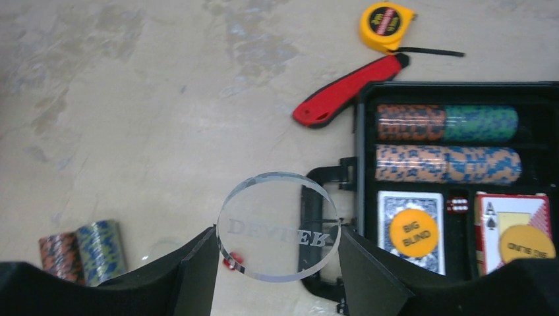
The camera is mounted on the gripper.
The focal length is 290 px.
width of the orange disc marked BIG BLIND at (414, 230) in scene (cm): 4.8
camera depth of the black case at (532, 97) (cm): 29.6
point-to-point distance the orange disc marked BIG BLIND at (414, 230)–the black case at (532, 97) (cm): 18.8
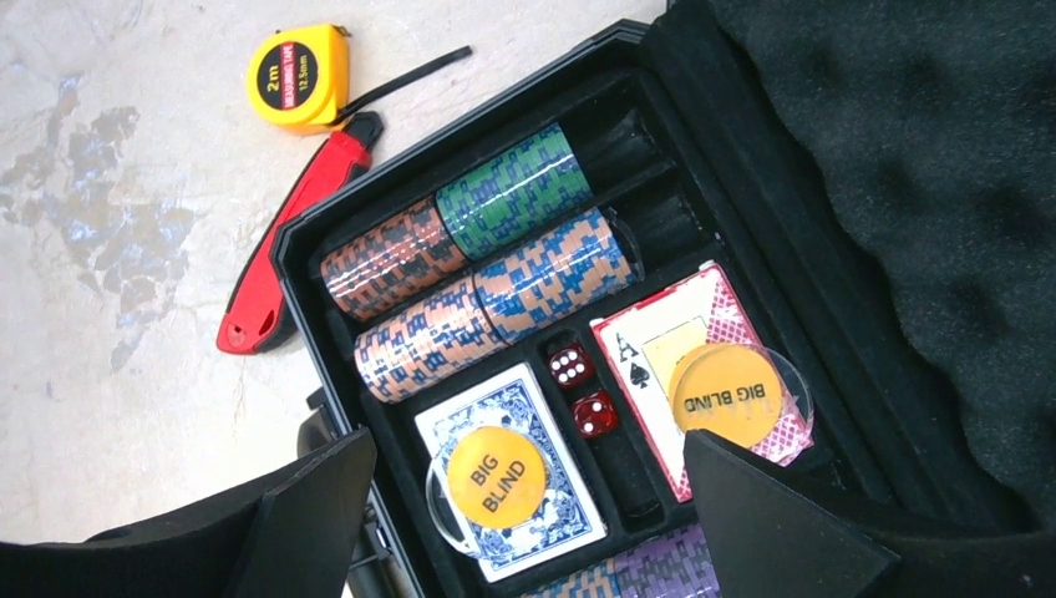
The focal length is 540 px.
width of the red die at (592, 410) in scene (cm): 1.9
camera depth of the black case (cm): 22.3
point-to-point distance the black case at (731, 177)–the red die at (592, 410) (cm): 12.2
